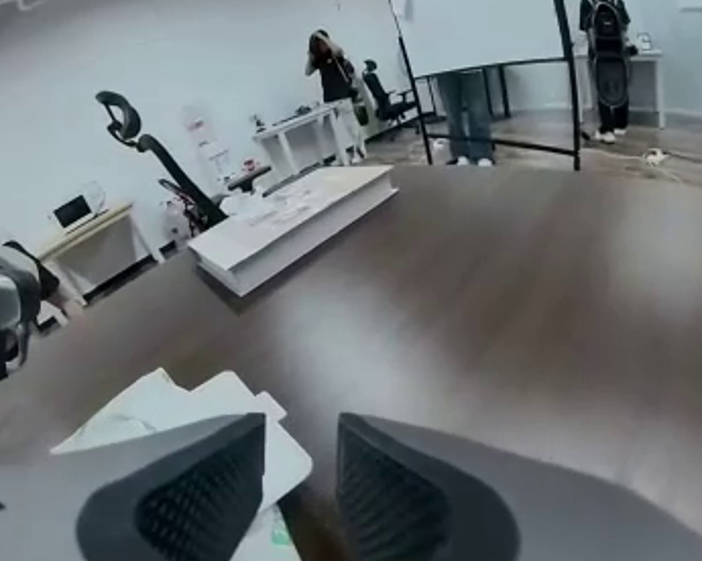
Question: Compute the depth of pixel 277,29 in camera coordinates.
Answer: 118.5 in

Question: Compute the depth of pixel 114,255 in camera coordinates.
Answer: 101.8 in

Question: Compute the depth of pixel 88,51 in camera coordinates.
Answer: 71.6 in

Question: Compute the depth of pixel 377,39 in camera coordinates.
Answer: 159.1 in

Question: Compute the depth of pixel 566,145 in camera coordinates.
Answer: 97.7 in

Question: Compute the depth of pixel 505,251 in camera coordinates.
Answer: 10.2 in

